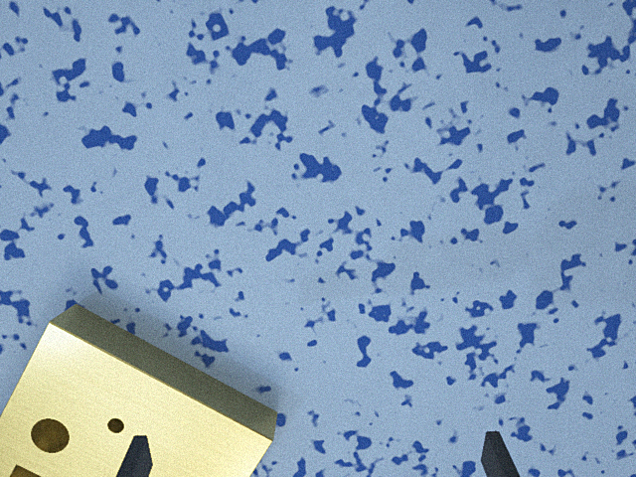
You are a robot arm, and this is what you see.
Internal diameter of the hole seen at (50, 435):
0.014 m
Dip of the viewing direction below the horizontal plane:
79 deg
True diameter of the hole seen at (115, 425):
0.006 m
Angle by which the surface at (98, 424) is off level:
0 deg
